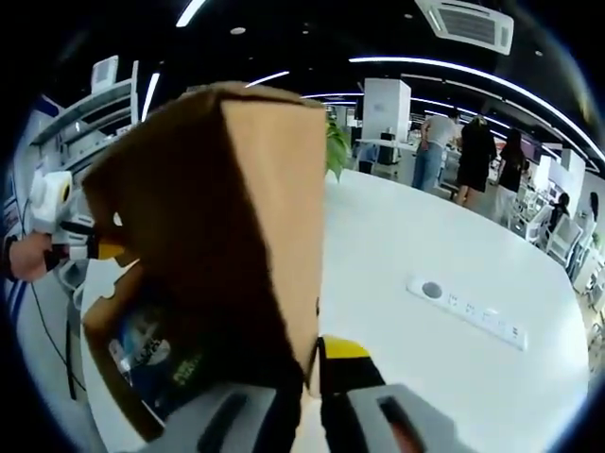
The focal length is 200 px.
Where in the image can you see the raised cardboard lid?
(217,236)

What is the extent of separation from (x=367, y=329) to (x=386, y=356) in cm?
4.9

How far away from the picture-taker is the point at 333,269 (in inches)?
14.01

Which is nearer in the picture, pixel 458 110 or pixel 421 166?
pixel 421 166

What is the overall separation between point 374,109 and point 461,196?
3.750 meters

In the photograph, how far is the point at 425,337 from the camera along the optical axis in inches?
9.09

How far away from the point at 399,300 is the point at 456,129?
98.36 inches

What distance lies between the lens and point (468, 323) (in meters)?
0.236

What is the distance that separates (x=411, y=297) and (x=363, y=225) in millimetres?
243

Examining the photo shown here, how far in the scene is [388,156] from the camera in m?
3.980

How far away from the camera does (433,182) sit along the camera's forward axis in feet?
6.825

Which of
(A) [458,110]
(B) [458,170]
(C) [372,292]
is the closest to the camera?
(C) [372,292]

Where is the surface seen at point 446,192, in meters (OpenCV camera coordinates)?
(1.989, -0.748, 2.360)

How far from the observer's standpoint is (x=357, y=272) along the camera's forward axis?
35.0cm

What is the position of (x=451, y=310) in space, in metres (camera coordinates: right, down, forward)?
(0.239, 0.116, 0.263)

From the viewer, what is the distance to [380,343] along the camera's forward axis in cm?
23.1

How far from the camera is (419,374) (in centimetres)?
18.6

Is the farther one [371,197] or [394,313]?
[371,197]
